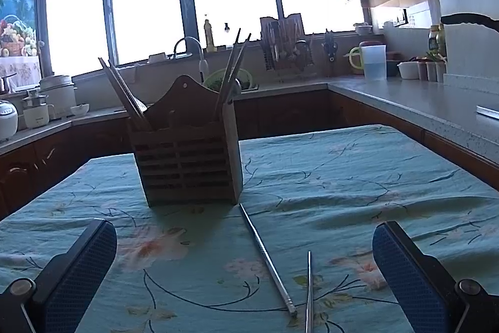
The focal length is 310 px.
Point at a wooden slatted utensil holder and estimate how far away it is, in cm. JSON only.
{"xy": [187, 160], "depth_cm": 42.2}
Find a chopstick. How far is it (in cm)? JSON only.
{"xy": [265, 255], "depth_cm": 28.6}
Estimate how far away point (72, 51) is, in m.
2.232
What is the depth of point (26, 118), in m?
1.508
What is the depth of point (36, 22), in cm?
210.4
